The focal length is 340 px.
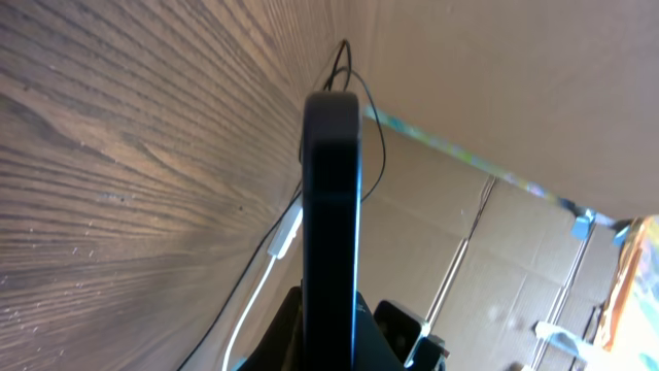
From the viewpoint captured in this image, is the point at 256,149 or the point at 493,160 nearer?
the point at 256,149

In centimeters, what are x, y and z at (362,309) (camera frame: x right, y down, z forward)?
(0.8, 2.9, 7.9)

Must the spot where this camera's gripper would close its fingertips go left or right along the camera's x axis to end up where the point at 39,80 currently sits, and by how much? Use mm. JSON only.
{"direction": "left", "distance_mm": 104}

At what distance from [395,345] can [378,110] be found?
32.25 inches

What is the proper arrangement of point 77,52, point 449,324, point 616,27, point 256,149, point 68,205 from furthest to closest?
1. point 449,324
2. point 616,27
3. point 256,149
4. point 68,205
5. point 77,52

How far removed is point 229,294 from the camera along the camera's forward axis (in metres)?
0.495

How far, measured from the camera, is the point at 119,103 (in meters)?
0.157

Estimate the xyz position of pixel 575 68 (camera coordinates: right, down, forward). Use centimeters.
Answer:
(37.3, -17.9, 50.4)

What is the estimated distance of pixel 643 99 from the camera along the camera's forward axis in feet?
1.644

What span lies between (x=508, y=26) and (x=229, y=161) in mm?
451

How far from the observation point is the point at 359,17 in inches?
18.95

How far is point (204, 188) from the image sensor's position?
0.275m

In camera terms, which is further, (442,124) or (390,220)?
(390,220)

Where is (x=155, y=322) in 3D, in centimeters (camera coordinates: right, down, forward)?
(-15.9, 12.4, 30.2)

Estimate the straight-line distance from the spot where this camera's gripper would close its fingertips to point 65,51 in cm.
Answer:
13.2

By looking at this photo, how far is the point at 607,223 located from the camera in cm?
96.6

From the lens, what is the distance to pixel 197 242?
31.1 centimetres

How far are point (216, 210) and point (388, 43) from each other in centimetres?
51.2

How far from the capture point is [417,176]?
1024 millimetres

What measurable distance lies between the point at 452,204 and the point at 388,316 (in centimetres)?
79.3

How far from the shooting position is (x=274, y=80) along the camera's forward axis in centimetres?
30.9

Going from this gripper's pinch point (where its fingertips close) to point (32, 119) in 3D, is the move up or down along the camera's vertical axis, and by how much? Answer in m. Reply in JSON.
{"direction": "up", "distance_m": 0.059}

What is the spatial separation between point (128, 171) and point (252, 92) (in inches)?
5.00

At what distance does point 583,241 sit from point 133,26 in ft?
3.885

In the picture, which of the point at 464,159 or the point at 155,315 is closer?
the point at 155,315

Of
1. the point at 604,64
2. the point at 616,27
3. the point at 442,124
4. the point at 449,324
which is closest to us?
the point at 616,27

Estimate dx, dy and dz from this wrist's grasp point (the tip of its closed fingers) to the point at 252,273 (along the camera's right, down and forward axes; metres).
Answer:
(-0.134, 0.119, 0.488)
